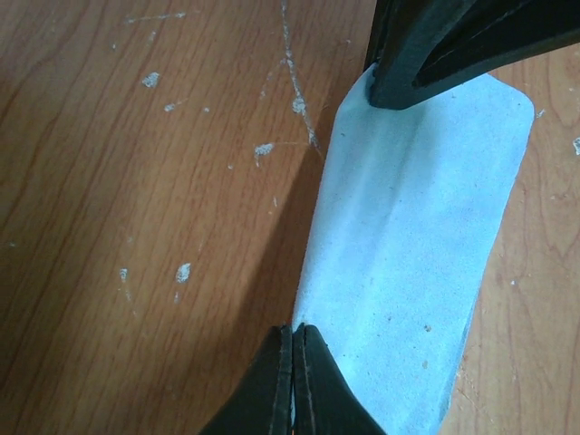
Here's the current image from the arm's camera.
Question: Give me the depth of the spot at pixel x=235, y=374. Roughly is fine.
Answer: 107 mm.

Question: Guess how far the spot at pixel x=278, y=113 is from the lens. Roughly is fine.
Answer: 125 mm.

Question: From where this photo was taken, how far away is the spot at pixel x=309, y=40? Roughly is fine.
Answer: 132 mm.

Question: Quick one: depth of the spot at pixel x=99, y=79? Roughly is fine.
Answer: 121 mm.

